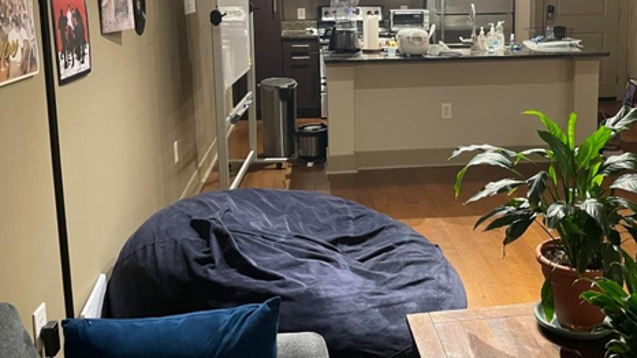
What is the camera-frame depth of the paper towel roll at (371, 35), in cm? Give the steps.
Edges: (371, 15), (371, 51)
Real size across the line of sight ≈ 28.8 cm
Size in the image = 51 − 15 = 36 px
Focal length ≈ 720 px
Distance = focal length × real size ÷ size in the image = 720 × 28.8 ÷ 36 = 576.0 cm
